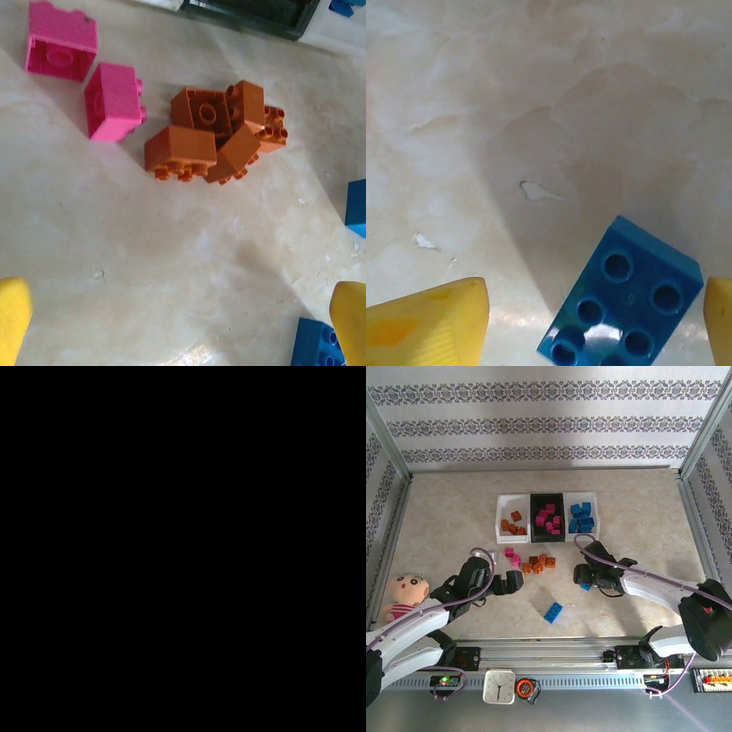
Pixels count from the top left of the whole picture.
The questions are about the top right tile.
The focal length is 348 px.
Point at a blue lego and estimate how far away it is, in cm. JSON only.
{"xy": [621, 302], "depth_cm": 10.1}
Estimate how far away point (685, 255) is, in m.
0.116
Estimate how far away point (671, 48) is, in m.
0.115
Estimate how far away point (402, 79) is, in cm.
13.7
